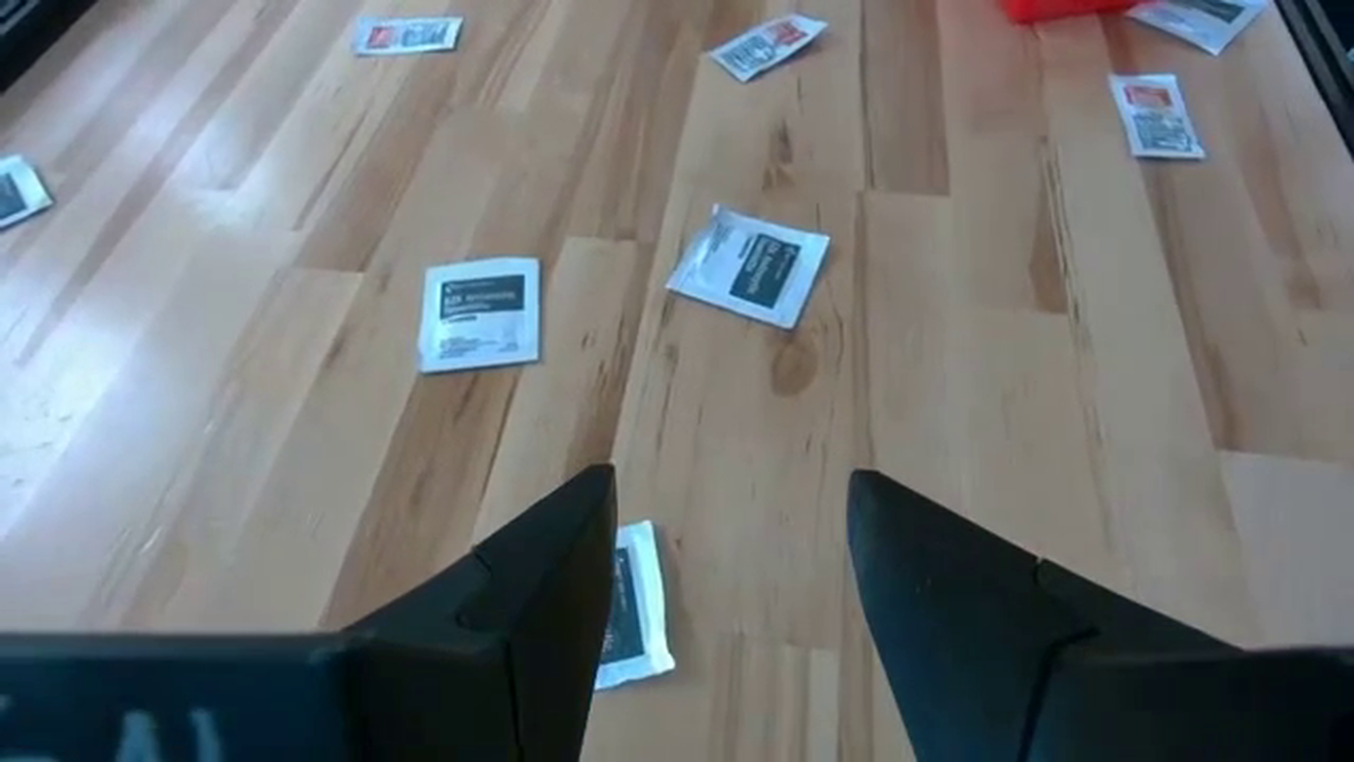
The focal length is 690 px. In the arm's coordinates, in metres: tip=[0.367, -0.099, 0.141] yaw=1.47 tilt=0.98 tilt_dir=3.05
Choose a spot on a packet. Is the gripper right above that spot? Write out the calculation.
Packet: pixel (631, 604)
Spot straight below the gripper: (722, 693)
Offset right in the image: about -0.030 m
Offset up in the image: about 0.028 m
Image right, in the arm's axes = (cos(yaw), sin(yaw)) = (cos(1.47), sin(1.47)) = (0.101, 0.995)
Image up, in the arm's axes = (-sin(yaw), cos(yaw)) = (-0.995, 0.101)
Move = offset right * image right + offset up * image up = -0.030 * (0.101, 0.995) + 0.028 * (-0.995, 0.101) = (-0.031, -0.027) m
Target = tip + move = (0.367, -0.099) + (-0.031, -0.027) = (0.336, -0.126) m
Distance to move = sqrt((-0.031)^2 + (-0.027)^2) = 0.041 m
Lined up (within 0.02 m)? 0.041 >= 0.02, so no
